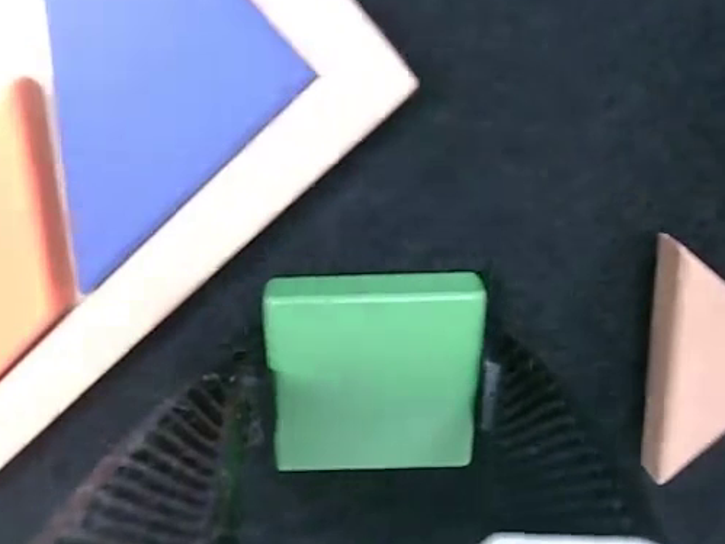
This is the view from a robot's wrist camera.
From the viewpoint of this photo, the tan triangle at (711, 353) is 5 inches away.
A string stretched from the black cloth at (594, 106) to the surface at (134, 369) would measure 4 inches.
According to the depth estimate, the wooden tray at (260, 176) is 5 inches from the camera.
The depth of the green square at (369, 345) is 5 inches.
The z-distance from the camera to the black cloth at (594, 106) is 5 inches.
